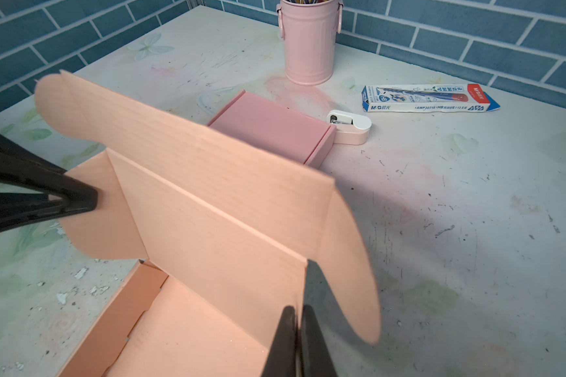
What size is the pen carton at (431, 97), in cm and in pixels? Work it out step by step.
Real size ~ 19.8 cm
Endpoints: (362, 97), (490, 97)
Size in the image = 490 - 362 = 128 px
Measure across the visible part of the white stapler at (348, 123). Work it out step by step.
Real size ~ 4.3 cm
Endpoints: (344, 143), (351, 113)
Size in the image = sqrt((351 - 344)**2 + (143 - 113)**2) = 31 px
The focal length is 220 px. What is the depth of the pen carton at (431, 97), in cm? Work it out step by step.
Distance from the camera = focal length * real size / size in the image = 220 * 19.8 / 128 = 34.0 cm
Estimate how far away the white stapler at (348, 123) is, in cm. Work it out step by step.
Distance from the camera = focal length * real size / size in the image = 220 * 4.3 / 31 = 30.5 cm
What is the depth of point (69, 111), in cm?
12.1
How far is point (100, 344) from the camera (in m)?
0.184
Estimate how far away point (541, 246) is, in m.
0.242
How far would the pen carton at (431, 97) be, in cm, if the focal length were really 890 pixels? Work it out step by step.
Distance from the camera = focal length * real size / size in the image = 890 * 19.8 / 128 = 137.7 cm
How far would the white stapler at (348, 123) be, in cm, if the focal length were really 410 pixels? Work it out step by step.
Distance from the camera = focal length * real size / size in the image = 410 * 4.3 / 31 = 56.9 cm
